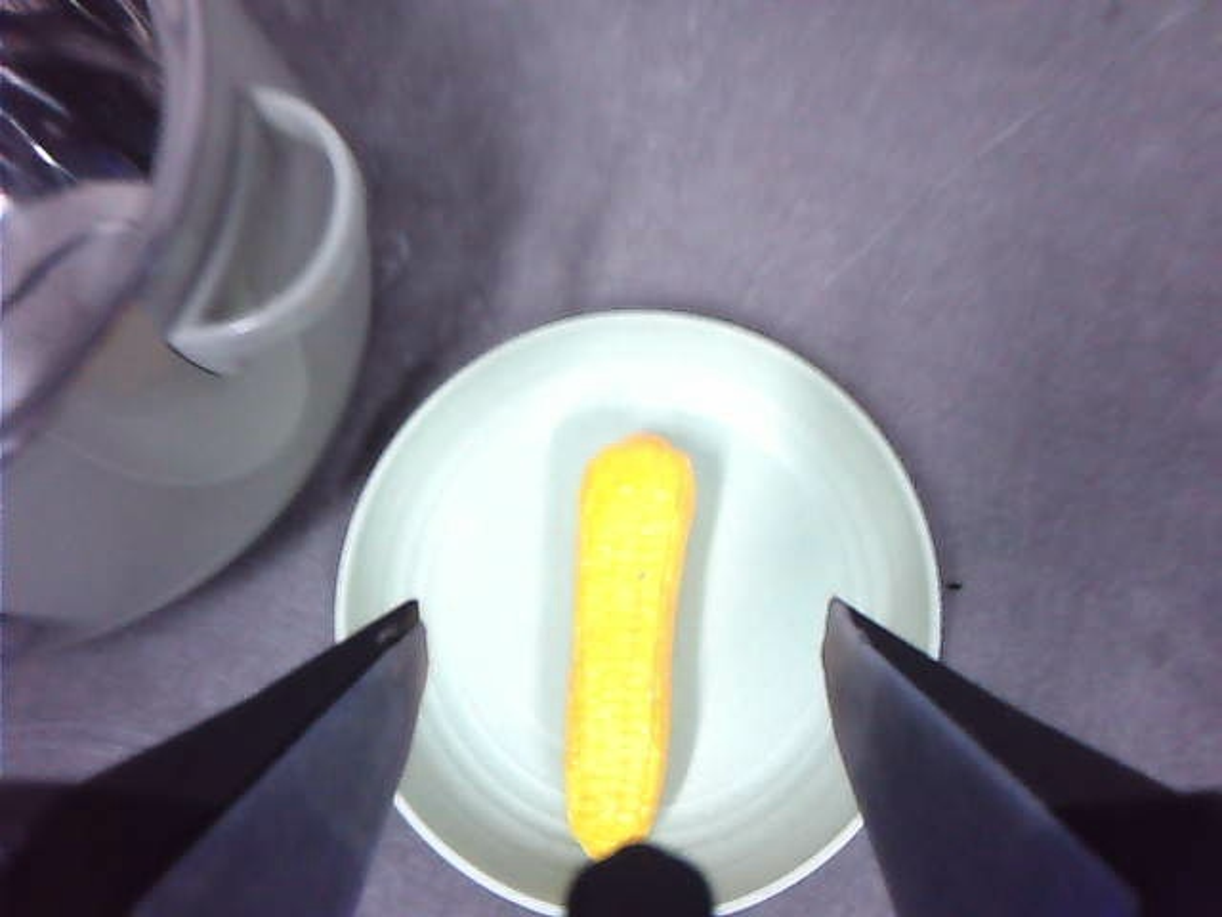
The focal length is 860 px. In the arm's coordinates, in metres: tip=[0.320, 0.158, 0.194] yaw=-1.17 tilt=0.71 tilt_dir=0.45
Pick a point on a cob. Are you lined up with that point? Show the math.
Cob: at (627, 642)
Spot straight below the gripper: (640, 689)
Offset right in the picture: about -0.004 m
Offset up in the picture: about 0.014 m
Picture right, in the arm's axes = (cos(yaw), sin(yaw)) = (cos(-1.17), sin(-1.17)) = (0.390, -0.921)
Picture up, in the arm's axes = (-sin(yaw), cos(yaw)) = (0.921, 0.390)
Move = offset right * picture right + offset up * picture up = -0.004 * (0.390, -0.921) + 0.014 * (0.921, 0.390) = (0.011, 0.009) m
Goal = tip + move = (0.320, 0.158) + (0.011, 0.009) = (0.331, 0.167) m
Length of the move = sqrt(0.011^2 + 0.009^2) = 0.014 m
Lined up (within 0.02 m)? 0.014 < 0.02, so yes
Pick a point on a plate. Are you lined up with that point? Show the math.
Plate: at (459, 518)
Spot straight below the gripper: (640, 689)
Offset right in the picture: about -0.068 m
Offset up in the picture: about 0.062 m
Picture right, in the arm's axes = (cos(yaw), sin(yaw)) = (cos(-1.17), sin(-1.17)) = (0.390, -0.921)
Picture up, in the arm's axes = (-sin(yaw), cos(yaw)) = (0.921, 0.390)
Move = offset right * picture right + offset up * picture up = -0.068 * (0.390, -0.921) + 0.062 * (0.921, 0.390) = (0.031, 0.087) m
Goal = tip + move = (0.320, 0.158) + (0.031, 0.087) = (0.351, 0.245) m
Length of the move = sqrt(0.031^2 + 0.087^2) = 0.092 m
Lined up (within 0.02 m)? 0.092 >= 0.02, so no
